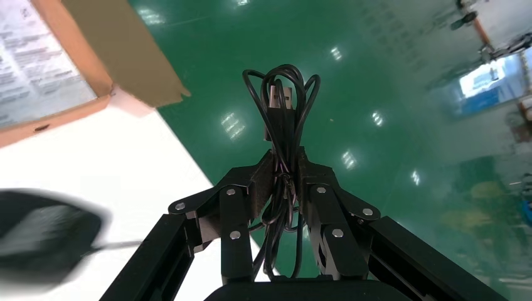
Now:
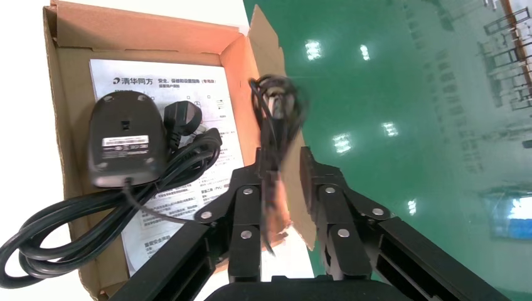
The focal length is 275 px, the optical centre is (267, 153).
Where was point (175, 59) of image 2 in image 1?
out of view
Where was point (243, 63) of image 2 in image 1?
out of view
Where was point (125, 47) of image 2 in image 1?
out of view
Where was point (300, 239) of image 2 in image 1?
[152, 108]
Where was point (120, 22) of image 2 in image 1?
out of view
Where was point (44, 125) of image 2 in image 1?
out of view
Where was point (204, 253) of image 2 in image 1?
on the gripper
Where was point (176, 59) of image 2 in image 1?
out of view
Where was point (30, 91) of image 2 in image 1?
out of view
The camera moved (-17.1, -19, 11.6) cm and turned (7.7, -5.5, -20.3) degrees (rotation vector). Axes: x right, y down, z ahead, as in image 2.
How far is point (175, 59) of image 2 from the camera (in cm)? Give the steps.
Same point in image 1: out of view, so can't triangulate
Depth ~ 30.7 cm
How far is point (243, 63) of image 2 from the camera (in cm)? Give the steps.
Same point in image 1: out of view, so can't triangulate
Depth ~ 32.5 cm
